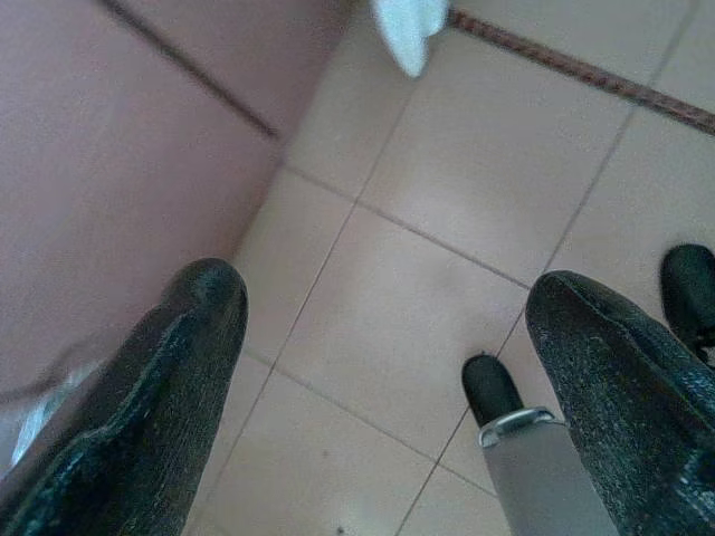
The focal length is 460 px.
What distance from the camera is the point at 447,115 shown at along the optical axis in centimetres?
67.8

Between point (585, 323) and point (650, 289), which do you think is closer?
point (585, 323)

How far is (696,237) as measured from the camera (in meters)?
0.623

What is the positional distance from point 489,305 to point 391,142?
11.50 inches

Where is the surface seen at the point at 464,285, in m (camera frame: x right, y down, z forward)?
(0.157, 0.028, 0.680)

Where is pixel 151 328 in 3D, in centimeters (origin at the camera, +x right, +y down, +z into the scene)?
(-3.3, 1.0, 7.1)

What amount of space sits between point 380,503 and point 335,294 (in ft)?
1.108

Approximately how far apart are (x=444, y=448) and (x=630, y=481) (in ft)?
2.201

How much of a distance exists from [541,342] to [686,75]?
718 millimetres

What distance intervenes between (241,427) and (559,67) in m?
0.761

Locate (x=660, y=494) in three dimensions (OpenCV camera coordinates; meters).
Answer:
(0.041, 0.031, 0.061)

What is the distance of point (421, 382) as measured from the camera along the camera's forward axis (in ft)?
2.282

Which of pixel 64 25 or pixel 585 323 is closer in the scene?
pixel 585 323

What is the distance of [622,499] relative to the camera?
69mm

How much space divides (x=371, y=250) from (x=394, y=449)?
314mm

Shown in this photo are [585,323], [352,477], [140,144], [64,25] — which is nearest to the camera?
[585,323]

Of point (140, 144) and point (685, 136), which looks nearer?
point (140, 144)

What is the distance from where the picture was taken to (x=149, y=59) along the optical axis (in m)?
0.382

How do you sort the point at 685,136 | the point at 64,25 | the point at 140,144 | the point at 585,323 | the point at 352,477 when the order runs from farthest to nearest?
the point at 352,477 → the point at 685,136 → the point at 140,144 → the point at 64,25 → the point at 585,323

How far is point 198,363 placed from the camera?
7.1cm

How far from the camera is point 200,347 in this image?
0.072 meters

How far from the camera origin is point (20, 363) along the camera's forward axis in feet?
1.411

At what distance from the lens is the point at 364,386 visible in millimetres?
714
